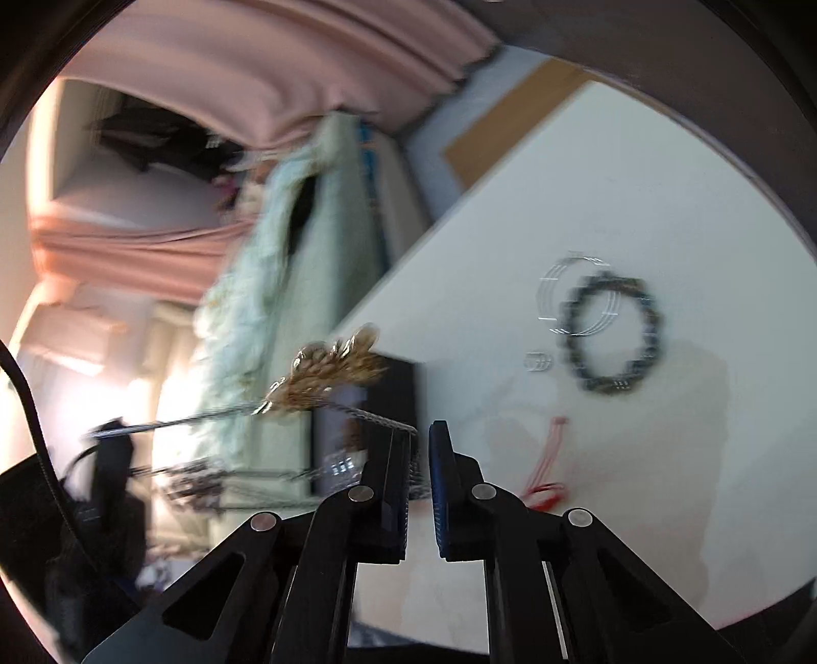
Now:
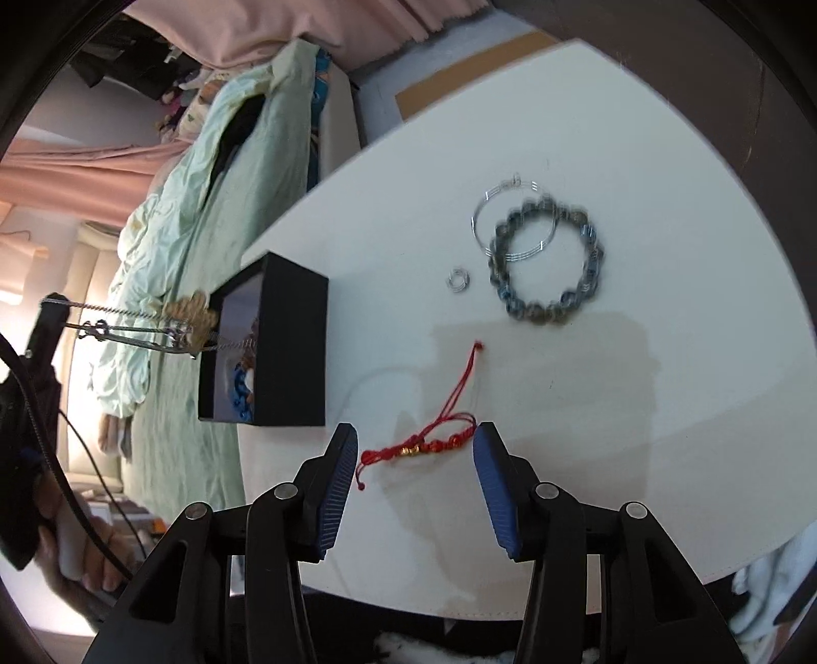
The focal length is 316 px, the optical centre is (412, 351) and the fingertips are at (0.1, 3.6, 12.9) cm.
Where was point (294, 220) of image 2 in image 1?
[377, 307]
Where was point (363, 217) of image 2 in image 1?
[443, 302]
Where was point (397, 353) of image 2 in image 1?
[487, 431]
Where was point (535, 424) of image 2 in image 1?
[615, 487]
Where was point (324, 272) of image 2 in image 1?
[412, 357]
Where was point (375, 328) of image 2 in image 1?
[464, 408]
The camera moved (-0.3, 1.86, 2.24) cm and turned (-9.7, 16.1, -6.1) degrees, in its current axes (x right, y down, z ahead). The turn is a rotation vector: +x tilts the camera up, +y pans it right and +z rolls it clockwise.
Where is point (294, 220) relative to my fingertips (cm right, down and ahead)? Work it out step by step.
Match in image 1: (377, 307)
Lens distortion: too large to triangulate
Estimated depth ≈ 28.9 cm
Right of the camera ≈ -12.2 cm
Down from the camera ≈ -13.5 cm
Offset = (right, down, depth) − fingertips = (-12.2, -13.5, 28.9) − (0.1, 3.6, 12.9) = (-12.3, -17.1, 16.0) cm
Is that point where the fingertips would close? no
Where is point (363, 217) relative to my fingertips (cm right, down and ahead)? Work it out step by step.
Match in image 1: (443, 302)
Lens distortion: too large to triangulate
Estimated depth ≈ 22.8 cm
Right of the camera ≈ -3.8 cm
Down from the camera ≈ -10.4 cm
Offset = (right, down, depth) − fingertips = (-3.8, -10.4, 22.8) − (0.1, 3.6, 12.9) = (-3.9, -14.0, 9.9) cm
Is that point where the fingertips would close? no
